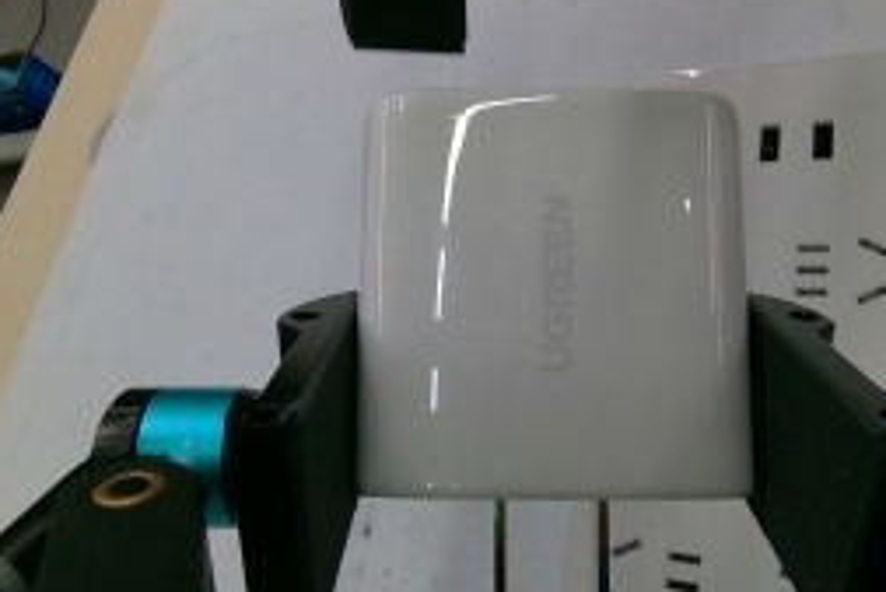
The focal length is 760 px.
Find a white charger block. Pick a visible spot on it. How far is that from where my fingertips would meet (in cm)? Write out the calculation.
Where the fingertips would meet: pixel (544, 393), depth ≈ 11.4 cm
White charger block: pixel (555, 299), depth ≈ 7.9 cm
Forward = object depth − fingertip depth = 7.9 − 11.4 = -3.5 cm
Right of the fingertips ≈ -0.2 cm
Down from the fingertips ≈ -1.2 cm
Total distance = √(forward² + right² + down²) = √((-3.5)² + (-0.2)² + (-1.2)²) = 3.7 cm
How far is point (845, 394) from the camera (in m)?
0.07
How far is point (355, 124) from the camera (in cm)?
32.6
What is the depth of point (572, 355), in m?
0.08
